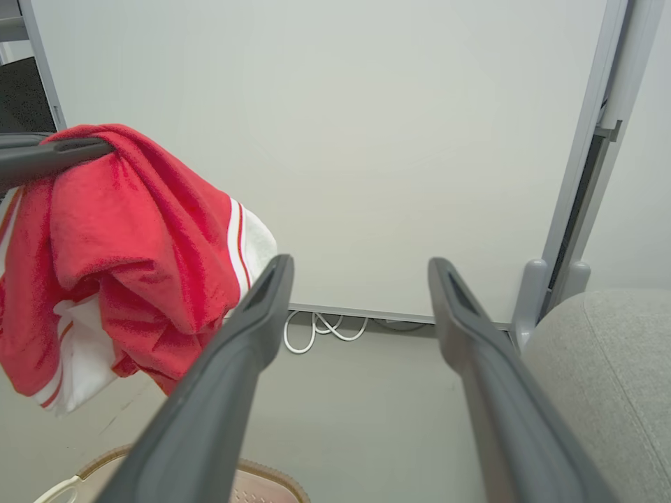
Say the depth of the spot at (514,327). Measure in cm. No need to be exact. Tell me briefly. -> The spot at (514,327) sits 69 cm from the camera.
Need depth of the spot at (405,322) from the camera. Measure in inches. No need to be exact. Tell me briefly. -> Looking through the camera, the spot at (405,322) is about 33 in away.
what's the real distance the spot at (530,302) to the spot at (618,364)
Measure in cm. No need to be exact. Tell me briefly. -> From the spot at (530,302) to the spot at (618,364) it is 42 cm.
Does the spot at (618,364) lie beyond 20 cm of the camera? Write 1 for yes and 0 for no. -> 1
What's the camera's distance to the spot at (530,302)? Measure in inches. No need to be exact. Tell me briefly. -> Relative to the camera, the spot at (530,302) sits at a depth of 26 in.
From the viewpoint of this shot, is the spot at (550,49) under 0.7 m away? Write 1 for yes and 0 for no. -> 1
